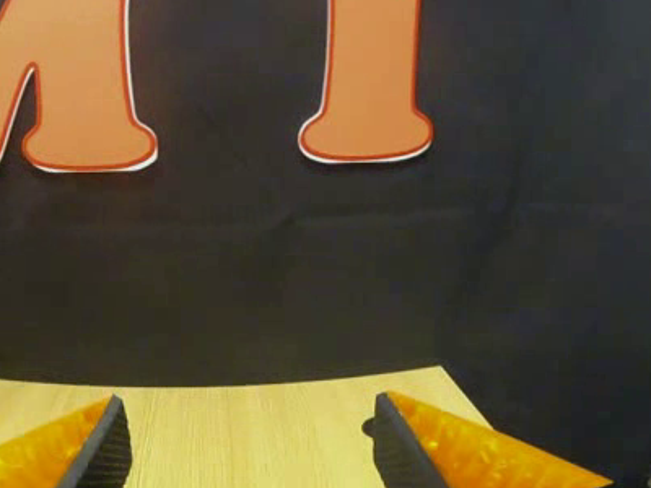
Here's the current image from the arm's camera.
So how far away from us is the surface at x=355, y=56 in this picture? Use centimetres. 52.1
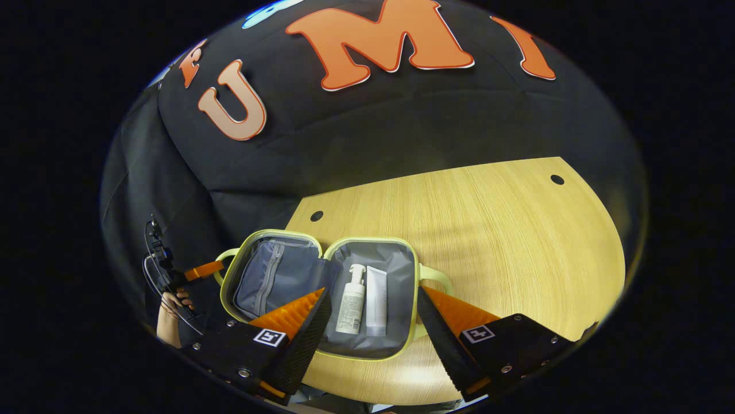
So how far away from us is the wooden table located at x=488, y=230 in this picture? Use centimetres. 37.2
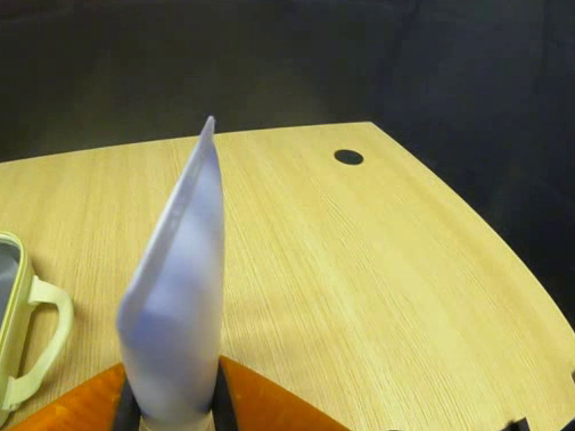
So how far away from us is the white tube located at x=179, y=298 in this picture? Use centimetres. 8.7
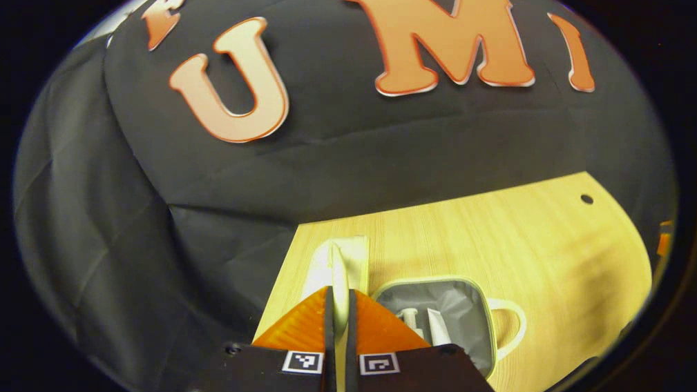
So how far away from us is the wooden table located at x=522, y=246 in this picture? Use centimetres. 45.5
